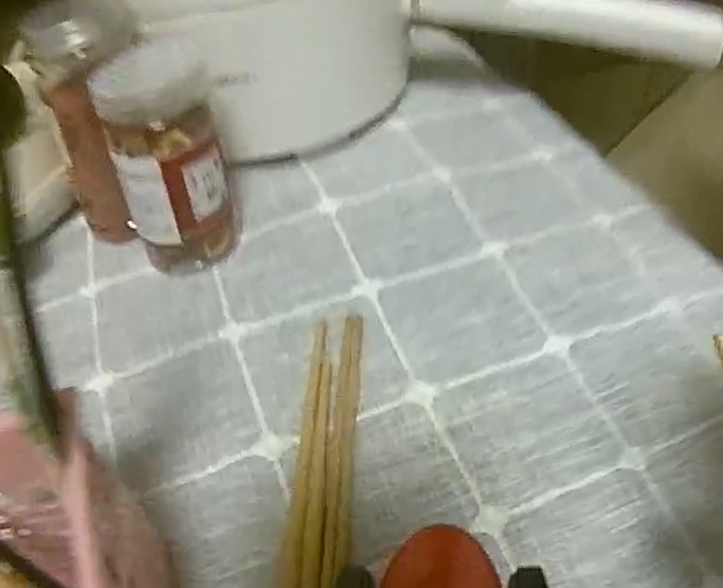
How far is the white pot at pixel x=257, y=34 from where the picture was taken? Approximately 33.9 centimeters
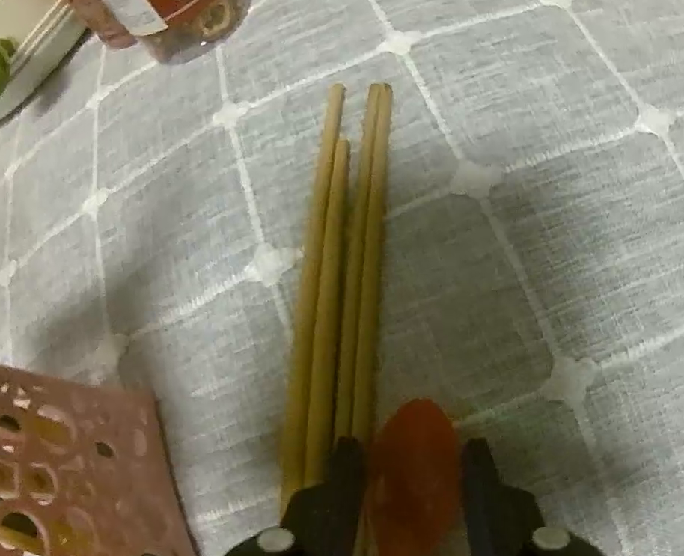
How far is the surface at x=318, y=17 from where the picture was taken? Approximately 18.3 centimeters
